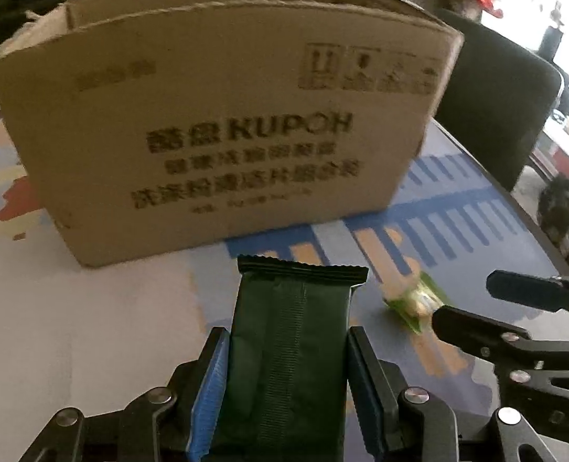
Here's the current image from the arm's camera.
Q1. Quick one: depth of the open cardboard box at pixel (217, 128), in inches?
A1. Maybe 5.6 in.

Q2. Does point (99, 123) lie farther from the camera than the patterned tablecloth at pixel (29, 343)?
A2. no

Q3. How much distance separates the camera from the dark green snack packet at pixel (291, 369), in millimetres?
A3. The dark green snack packet at pixel (291, 369) sits about 106 mm away.

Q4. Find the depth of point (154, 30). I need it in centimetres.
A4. 9.7 cm or so.

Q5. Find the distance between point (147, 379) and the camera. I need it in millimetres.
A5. About 149 mm.

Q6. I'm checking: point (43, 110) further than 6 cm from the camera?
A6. yes

